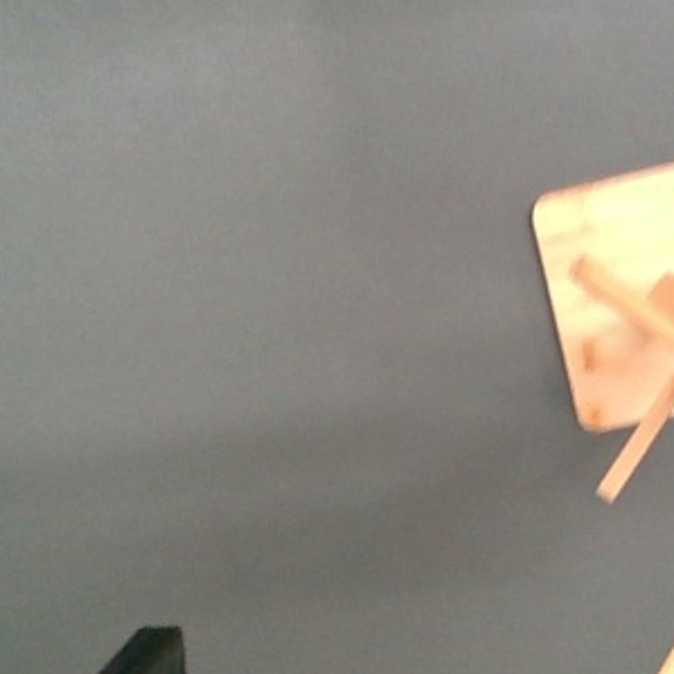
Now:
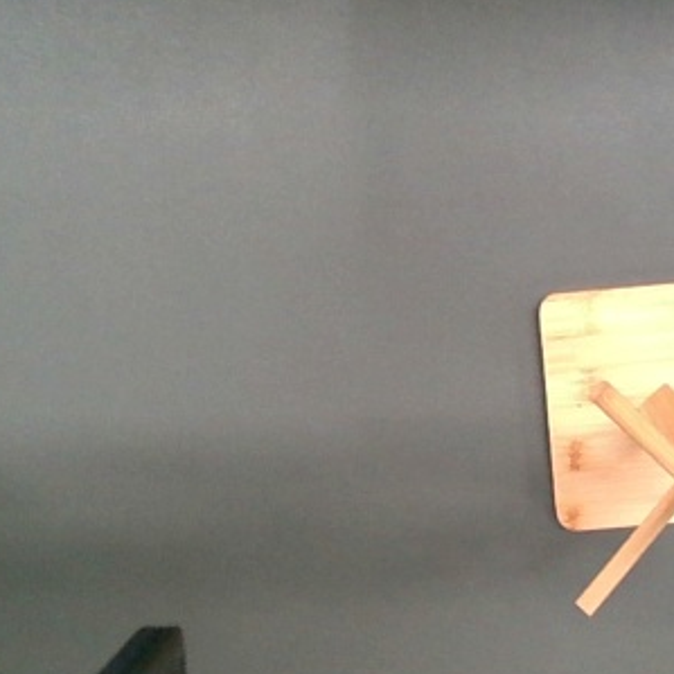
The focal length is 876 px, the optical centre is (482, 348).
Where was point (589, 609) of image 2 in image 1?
[611, 493]
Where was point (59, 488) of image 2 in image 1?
[97, 457]
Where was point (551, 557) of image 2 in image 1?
[578, 461]
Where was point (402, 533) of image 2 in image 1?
[431, 455]
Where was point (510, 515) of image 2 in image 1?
[533, 423]
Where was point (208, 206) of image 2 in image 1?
[192, 160]
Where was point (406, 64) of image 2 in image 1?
out of view
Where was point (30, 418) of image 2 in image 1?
[58, 393]
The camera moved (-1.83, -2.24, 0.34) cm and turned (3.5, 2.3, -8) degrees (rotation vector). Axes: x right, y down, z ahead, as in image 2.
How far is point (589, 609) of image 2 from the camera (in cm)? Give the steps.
In image 1: (611, 493)
Lens distortion: small
With the camera's turn undone = (611, 493) rotated by (-3.5, -2.3, 8) degrees = (551, 562)
Disparity in y = 562 - 609 = -47 px
Pixels from centre = 562 - 348 = 214 px
Depth = (focal length * move down - pixels from centre * move ahead) / disparity = (876 * (-2.24) - 214 * 0.34) / (-47) = (-1962.24 - 72.76) / (-47) = -2035 / (-47) = 43.3 cm
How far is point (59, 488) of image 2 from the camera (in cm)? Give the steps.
In image 1: (97, 457)
Lens distortion: small
With the camera's turn undone = (97, 457) rotated by (-3.5, -2.3, 8) degrees = (36, 455)
Disparity in y = 455 - 488 = -33 px
Pixels from centre = 455 - 348 = 107 px
Depth = (focal length * move down - pixels from centre * move ahead) / disparity = (876 * (-2.24) - 107 * 0.34) / (-33) = (-1962.24 - 36.38) / (-33) = -1998.62 / (-33) = 60.6 cm
